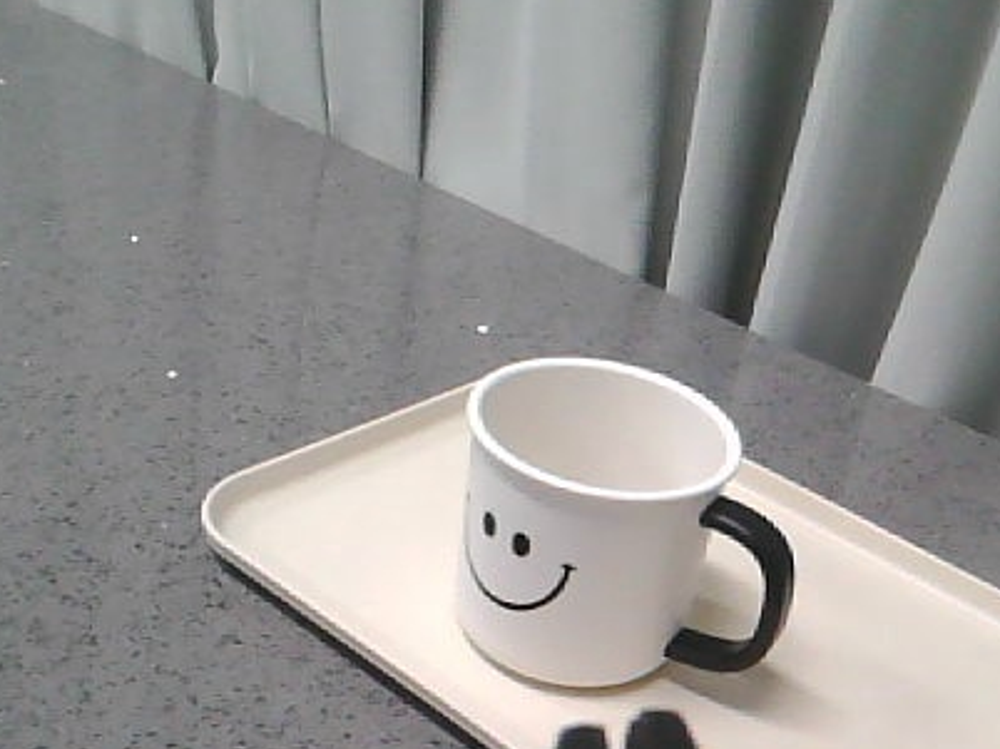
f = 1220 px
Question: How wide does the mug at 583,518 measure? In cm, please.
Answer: About 10.0 centimetres.

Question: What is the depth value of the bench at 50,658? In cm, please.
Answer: About 40.2 centimetres.

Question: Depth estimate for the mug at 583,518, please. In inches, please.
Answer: About 15.0 inches.

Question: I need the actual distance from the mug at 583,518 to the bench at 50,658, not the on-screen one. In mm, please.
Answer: About 181 millimetres.

